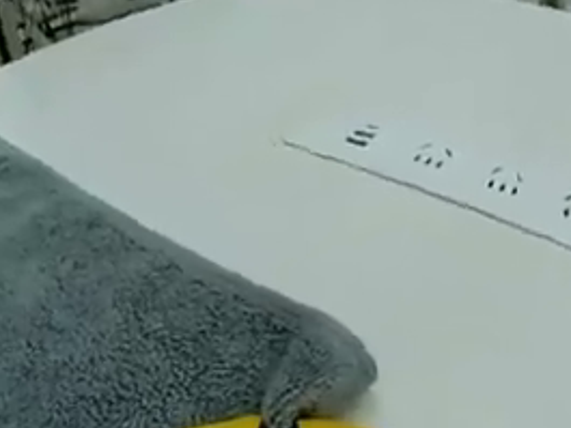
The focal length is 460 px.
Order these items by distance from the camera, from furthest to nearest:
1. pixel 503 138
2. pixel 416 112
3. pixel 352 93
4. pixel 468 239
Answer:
pixel 352 93 → pixel 416 112 → pixel 503 138 → pixel 468 239

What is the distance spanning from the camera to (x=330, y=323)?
135 mm

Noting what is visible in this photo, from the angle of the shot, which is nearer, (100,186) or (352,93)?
(100,186)

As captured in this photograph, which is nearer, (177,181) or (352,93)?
(177,181)

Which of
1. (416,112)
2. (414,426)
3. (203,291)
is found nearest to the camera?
(414,426)

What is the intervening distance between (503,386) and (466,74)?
281mm

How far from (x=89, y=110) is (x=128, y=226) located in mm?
179

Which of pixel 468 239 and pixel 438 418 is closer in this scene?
pixel 438 418

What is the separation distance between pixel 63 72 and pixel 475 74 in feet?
1.280

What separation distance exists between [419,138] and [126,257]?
0.173 meters

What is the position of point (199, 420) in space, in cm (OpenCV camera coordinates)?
(-2.3, 5.6, 11.4)

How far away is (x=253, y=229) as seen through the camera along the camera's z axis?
0.197m

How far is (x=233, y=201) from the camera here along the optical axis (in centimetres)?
21.4

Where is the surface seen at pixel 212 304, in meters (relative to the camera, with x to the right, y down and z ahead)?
(-0.024, 0.030, 0.148)

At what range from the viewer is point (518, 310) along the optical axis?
15.1 centimetres

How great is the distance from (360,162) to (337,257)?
0.241 ft

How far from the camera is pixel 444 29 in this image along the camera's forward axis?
0.451m

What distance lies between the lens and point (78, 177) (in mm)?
242

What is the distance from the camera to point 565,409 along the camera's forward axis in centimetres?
11.7

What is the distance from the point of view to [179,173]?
0.237 metres

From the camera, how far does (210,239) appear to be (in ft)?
0.630

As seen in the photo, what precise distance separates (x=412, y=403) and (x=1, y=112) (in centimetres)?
39.2

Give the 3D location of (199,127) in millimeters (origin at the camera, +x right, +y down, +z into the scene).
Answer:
(-53, -54, 279)
